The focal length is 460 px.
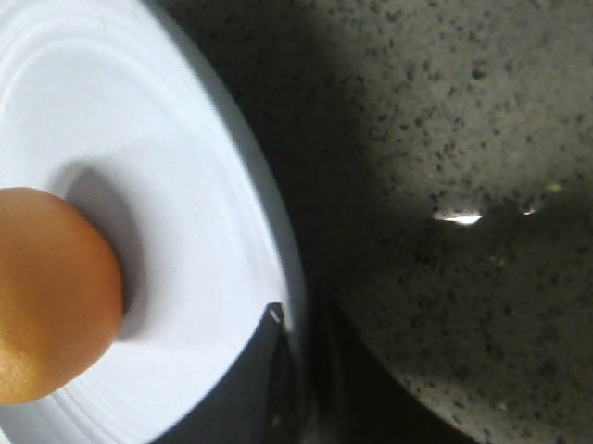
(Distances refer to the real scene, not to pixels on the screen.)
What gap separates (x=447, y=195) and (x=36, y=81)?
0.484 ft

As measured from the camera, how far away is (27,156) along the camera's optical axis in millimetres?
182

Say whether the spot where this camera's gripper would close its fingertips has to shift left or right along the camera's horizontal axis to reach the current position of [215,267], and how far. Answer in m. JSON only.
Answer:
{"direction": "left", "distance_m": 0.027}

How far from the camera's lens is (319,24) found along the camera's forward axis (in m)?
0.126

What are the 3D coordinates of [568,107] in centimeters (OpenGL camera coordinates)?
(5.7, 2.1, -9.5)

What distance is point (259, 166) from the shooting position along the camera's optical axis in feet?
0.350

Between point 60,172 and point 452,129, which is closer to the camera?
point 452,129

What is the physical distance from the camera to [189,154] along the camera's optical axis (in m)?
0.134

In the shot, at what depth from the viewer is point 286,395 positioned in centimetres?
7.3

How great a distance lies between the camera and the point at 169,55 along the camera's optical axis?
0.395ft

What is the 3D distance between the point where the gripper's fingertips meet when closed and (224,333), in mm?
36

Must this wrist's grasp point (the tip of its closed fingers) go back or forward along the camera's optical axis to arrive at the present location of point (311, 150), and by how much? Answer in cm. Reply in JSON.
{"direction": "forward", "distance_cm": 1.8}

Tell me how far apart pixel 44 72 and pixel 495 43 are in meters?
0.146

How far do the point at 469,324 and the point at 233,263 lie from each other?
6.6cm

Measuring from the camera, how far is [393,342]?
130mm

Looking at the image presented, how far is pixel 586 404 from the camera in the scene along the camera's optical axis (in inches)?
4.04

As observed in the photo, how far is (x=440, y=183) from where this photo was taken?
114 mm

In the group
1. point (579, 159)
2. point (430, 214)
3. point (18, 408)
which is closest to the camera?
point (579, 159)

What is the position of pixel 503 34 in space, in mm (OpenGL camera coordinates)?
(46, 39, -101)

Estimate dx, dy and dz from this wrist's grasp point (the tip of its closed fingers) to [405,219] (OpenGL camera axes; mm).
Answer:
(27, 30, -5)

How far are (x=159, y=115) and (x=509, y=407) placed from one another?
12.3 cm

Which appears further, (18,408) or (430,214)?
(18,408)

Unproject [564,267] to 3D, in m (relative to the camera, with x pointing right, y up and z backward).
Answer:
(0.059, -0.012, -0.101)

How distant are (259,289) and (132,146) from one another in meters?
0.063

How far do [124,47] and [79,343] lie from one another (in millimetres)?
91

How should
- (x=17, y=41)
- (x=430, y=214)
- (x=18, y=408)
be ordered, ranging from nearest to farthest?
(x=430, y=214), (x=17, y=41), (x=18, y=408)

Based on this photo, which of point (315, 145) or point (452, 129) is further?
point (315, 145)
